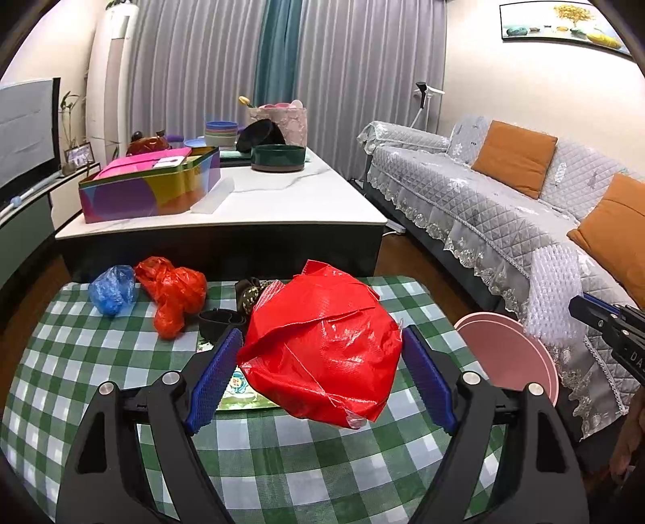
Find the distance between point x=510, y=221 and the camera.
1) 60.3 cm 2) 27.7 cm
1

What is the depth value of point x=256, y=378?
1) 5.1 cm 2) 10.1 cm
2

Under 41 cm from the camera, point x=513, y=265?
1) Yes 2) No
2

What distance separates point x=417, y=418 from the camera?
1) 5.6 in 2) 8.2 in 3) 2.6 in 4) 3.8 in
2

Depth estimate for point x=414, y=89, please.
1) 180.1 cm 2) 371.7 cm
1

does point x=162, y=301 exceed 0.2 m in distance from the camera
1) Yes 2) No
1

